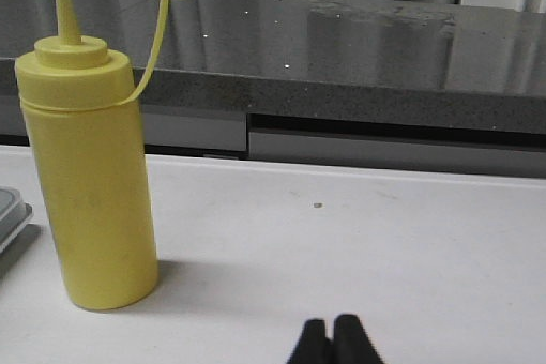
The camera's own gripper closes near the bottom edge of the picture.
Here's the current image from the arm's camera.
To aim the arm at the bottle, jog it 6 inches to the left and 1 inch up.
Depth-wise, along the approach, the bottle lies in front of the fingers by 8 inches.
